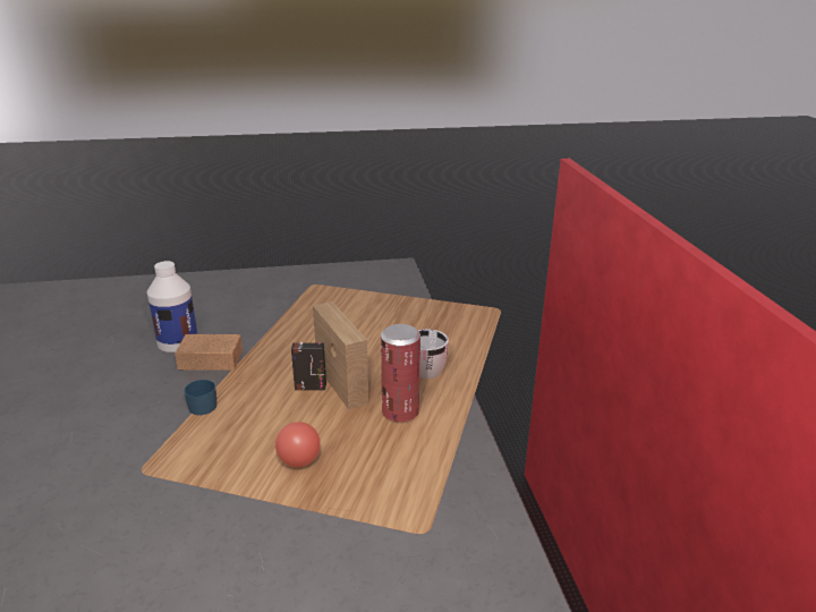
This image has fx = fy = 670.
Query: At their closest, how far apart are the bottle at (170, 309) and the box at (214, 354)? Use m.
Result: 0.006
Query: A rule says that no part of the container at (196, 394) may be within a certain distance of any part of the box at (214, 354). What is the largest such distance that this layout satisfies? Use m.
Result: 0.074
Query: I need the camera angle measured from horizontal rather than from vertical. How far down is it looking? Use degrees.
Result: 28
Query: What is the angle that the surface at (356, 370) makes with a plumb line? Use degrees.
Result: 0
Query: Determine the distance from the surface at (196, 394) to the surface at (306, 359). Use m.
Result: 0.168
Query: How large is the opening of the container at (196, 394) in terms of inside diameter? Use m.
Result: 0.041
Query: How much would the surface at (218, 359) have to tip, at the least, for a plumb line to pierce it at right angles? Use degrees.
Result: 90
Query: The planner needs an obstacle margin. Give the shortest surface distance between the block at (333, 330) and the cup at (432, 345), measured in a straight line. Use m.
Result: 0.088
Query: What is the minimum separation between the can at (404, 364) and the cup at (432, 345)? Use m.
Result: 0.060
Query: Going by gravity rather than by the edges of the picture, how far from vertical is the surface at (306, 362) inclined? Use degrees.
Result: 0
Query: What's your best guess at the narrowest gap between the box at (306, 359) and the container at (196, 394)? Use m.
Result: 0.112
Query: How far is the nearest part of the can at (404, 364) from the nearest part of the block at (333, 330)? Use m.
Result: 0.025
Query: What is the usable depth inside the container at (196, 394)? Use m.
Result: 0.027
